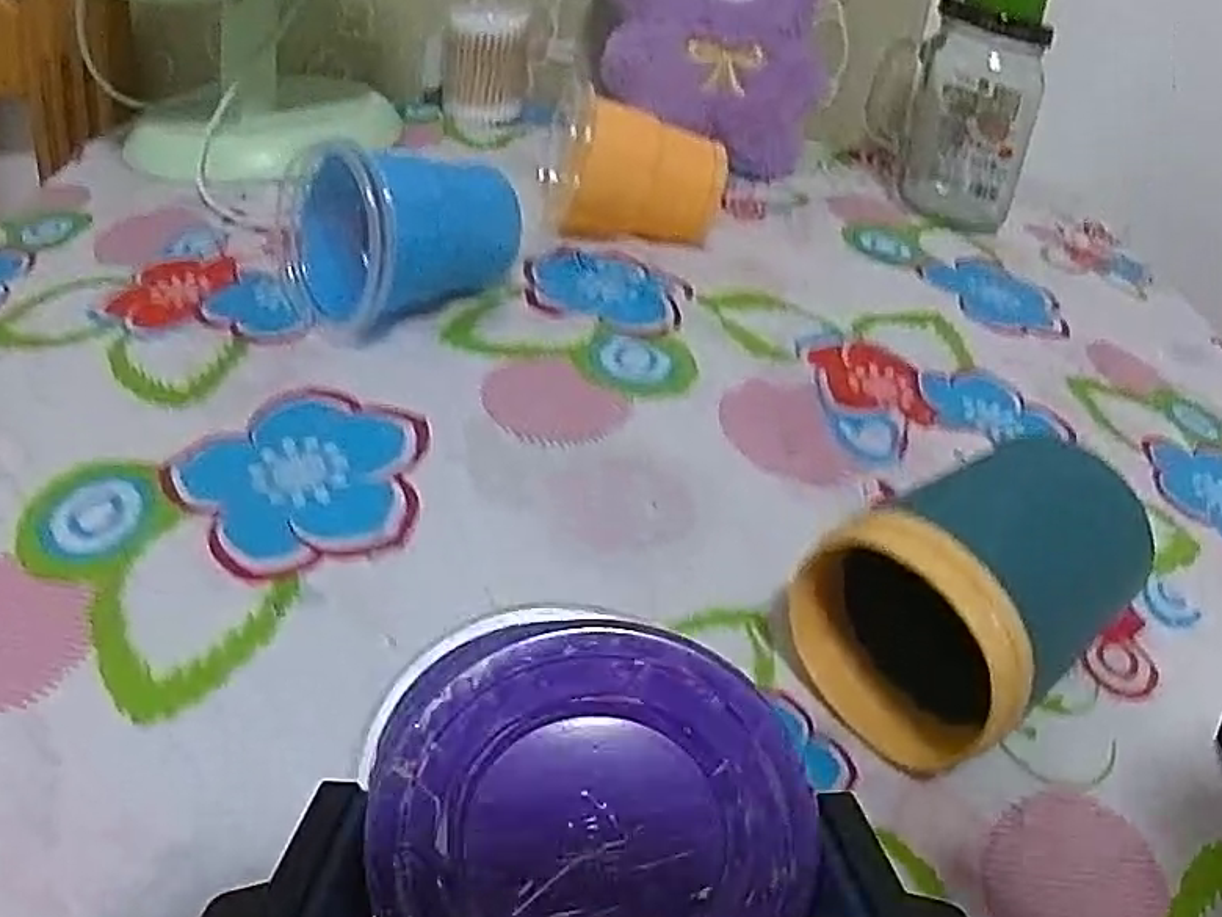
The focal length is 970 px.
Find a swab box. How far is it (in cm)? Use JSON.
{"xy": [488, 57], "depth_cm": 56.6}
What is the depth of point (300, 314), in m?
0.377
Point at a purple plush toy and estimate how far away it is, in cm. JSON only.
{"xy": [716, 2], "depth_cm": 49.9}
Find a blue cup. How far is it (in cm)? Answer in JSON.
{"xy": [403, 235], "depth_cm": 33.2}
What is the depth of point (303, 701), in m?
0.232
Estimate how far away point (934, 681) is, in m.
0.251
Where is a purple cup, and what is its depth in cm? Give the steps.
Location: (594, 847)
Endpoints: (364, 837), (820, 837)
Size in pixels = 820 − 364 = 456 px
Physical size ≈ 5.1 cm
Distance = focal length × physical size / size in pixels = 970 × 5.1 / 456 = 10.8 cm
